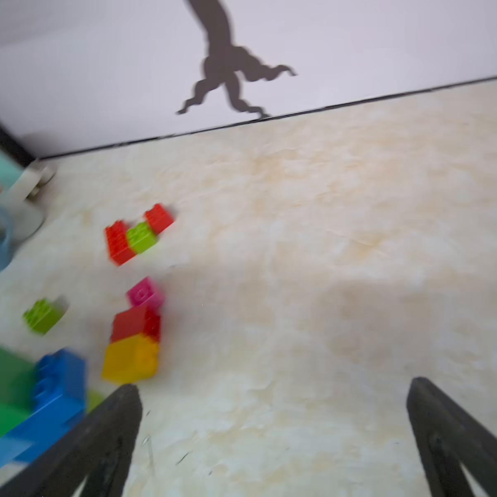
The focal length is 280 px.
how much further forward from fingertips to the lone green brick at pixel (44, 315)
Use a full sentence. For the fingertips to be even with the lone green brick at pixel (44, 315), the arm must advance 8 in.
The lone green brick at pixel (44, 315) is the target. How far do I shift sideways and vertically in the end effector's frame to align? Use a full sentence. The alignment correction needed for the lone green brick at pixel (44, 315) in the gripper's frame is 12 in left and 6 in down.
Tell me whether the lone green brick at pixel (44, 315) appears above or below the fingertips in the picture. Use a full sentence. In the picture, the lone green brick at pixel (44, 315) is above the fingertips.
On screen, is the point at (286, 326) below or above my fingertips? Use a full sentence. In the image, the point at (286, 326) is above the fingertips.
